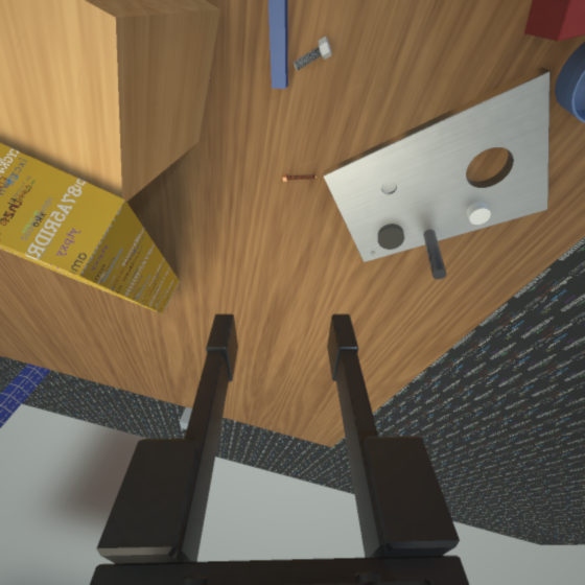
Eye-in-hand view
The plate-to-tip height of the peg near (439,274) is 5.6 centimetres.
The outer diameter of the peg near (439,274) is 1.0 centimetres.
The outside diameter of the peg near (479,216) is 1.5 centimetres.
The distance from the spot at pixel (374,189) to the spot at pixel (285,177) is 7.8 centimetres.
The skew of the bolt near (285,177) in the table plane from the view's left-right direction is 7 degrees.
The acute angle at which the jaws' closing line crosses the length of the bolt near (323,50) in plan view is 28 degrees.
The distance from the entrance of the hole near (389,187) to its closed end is 0.4 centimetres.
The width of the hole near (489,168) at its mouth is 3.1 centimetres.
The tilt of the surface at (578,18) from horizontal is 0 degrees.
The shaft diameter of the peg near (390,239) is 2.4 centimetres.
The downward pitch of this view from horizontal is 43 degrees.
